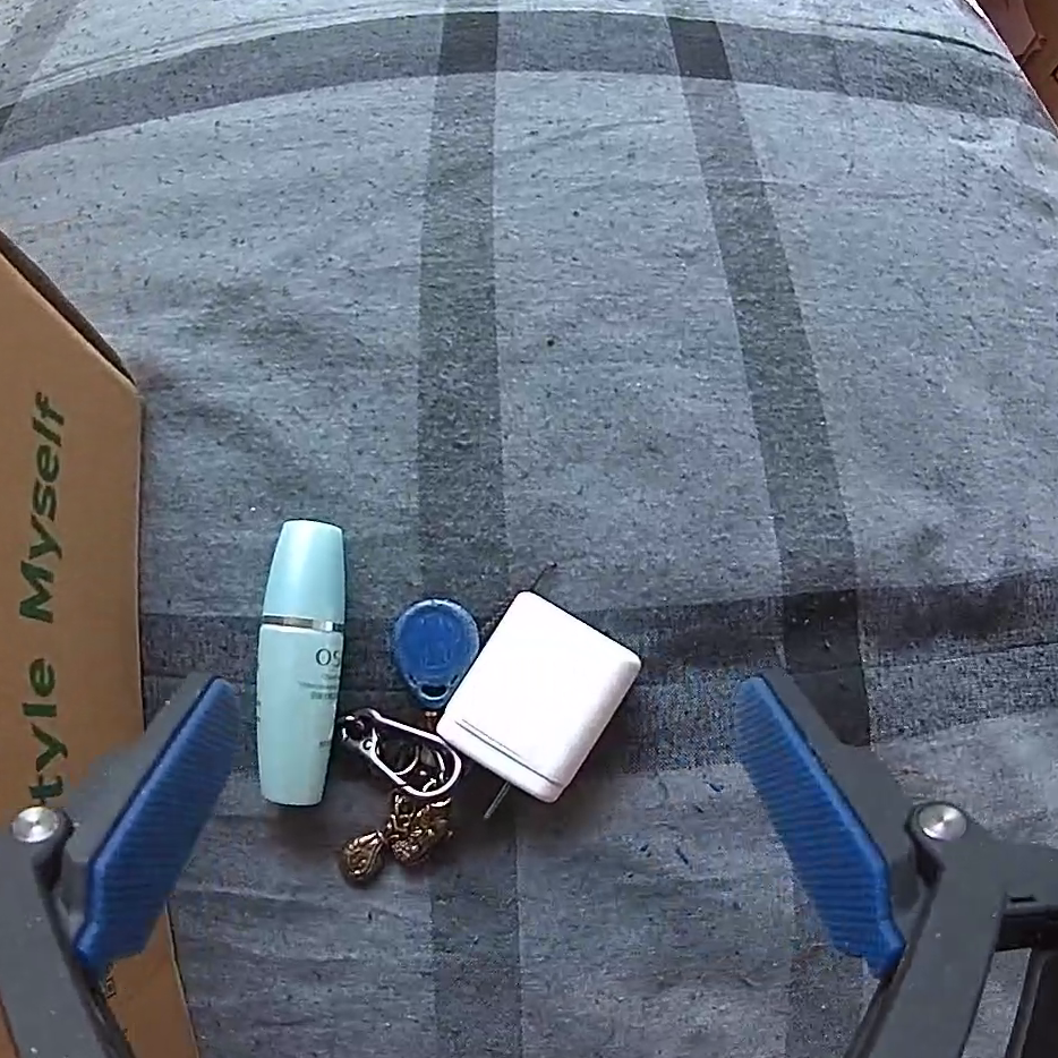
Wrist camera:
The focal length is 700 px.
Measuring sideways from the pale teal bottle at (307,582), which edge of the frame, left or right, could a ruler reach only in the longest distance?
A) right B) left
A) right
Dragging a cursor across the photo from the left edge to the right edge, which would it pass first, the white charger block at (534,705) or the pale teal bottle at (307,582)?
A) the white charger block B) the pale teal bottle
B) the pale teal bottle
